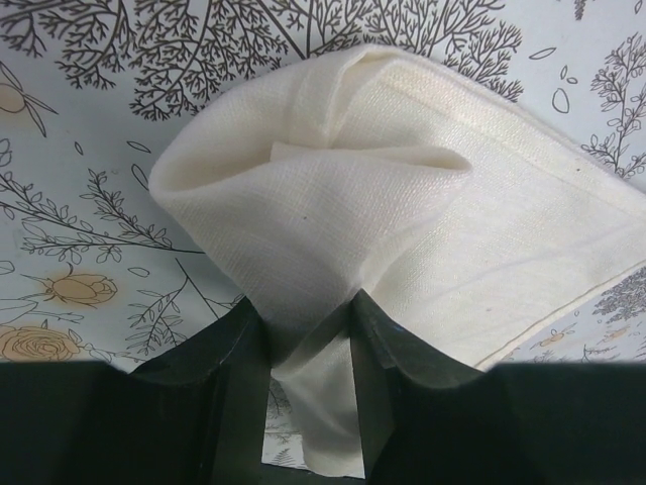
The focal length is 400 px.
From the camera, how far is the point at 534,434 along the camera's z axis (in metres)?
0.033

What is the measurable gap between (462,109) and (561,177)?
59 millimetres

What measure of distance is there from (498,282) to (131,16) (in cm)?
17.4

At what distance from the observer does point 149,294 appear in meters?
0.143

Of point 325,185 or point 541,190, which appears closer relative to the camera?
point 325,185

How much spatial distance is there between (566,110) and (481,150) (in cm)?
3.0

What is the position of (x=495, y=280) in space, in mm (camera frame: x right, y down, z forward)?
(84, 16, 183)

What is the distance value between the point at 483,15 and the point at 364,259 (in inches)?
2.85

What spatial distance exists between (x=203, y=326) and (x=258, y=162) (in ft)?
0.272

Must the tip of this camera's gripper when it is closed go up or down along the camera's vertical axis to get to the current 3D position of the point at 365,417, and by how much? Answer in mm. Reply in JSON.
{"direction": "down", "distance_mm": 28}

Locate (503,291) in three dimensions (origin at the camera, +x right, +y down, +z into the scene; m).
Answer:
(0.092, 0.022, 0.193)

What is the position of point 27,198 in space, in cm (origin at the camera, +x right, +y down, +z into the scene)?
(-7.8, -1.3, 10.6)

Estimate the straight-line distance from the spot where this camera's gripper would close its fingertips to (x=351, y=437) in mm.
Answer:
100

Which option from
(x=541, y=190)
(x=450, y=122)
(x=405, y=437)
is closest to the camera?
(x=405, y=437)

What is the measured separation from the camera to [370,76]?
0.102 meters

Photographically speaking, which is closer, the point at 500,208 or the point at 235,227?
the point at 235,227

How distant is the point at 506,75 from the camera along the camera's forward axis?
0.112 m

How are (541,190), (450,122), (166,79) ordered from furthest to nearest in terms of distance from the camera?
(541,190), (450,122), (166,79)

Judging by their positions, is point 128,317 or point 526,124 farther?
point 128,317

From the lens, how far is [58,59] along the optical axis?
0.085m

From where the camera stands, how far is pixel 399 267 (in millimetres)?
157

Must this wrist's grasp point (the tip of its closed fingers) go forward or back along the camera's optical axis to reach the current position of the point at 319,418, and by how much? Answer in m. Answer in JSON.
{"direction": "forward", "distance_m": 0.045}

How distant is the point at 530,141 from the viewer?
130 mm

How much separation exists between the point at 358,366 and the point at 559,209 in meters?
0.107

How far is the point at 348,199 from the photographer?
0.114 metres

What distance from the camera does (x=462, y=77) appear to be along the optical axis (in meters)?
0.108

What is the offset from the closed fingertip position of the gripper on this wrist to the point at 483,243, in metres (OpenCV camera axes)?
(0.070, -0.019, 0.011)
